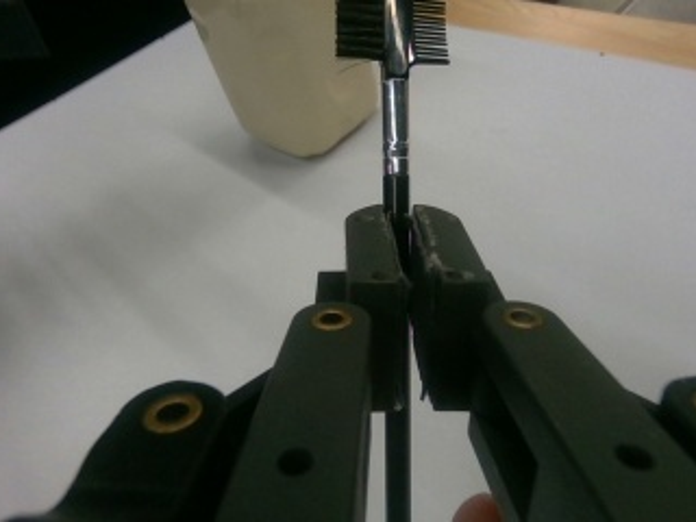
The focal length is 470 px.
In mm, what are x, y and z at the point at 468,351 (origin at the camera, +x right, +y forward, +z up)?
(21, 83, -16)

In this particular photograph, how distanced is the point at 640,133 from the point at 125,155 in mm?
357

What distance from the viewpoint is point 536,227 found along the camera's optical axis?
0.794 ft

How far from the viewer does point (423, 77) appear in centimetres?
35.4

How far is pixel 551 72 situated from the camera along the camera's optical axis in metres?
0.325

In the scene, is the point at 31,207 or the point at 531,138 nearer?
the point at 531,138

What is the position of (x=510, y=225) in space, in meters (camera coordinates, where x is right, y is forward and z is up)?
(0.086, 0.246, 0.019)

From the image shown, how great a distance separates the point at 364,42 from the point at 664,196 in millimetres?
214

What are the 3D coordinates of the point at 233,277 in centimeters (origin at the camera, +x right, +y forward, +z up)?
(-6.3, 26.5, -0.9)

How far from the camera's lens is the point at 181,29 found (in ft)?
1.670

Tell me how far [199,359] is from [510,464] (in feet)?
0.637

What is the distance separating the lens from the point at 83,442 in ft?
0.717

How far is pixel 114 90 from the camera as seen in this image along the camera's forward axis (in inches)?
17.53

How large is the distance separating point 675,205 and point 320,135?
0.659ft

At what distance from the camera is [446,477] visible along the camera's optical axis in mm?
176

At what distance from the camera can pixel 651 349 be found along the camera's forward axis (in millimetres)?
189

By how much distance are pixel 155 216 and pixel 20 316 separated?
0.096m

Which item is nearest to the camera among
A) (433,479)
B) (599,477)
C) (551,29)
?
(599,477)

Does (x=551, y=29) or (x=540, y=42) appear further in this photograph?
(x=551, y=29)

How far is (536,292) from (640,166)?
106 mm

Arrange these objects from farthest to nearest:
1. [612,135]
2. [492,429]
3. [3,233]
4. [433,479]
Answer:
1. [3,233]
2. [612,135]
3. [433,479]
4. [492,429]

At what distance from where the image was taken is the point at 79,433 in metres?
0.222

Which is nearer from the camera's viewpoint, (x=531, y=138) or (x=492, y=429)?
(x=492, y=429)
